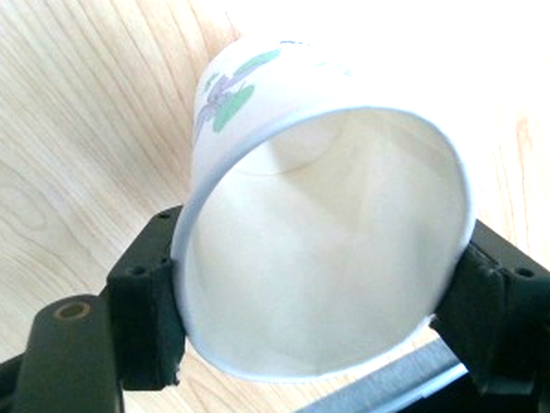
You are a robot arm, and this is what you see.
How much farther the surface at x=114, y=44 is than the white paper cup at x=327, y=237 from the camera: 3.8 cm.
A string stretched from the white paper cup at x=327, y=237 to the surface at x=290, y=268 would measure 1.6 cm.
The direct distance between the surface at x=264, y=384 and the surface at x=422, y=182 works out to 20.2 cm.
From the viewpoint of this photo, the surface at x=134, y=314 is 6.7 cm away.
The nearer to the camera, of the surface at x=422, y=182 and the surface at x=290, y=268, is the surface at x=422, y=182.
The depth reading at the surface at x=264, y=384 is 24.6 cm.
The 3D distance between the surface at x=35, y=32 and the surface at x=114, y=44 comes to 2.8 cm.
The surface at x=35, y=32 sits 14.7 cm from the camera.
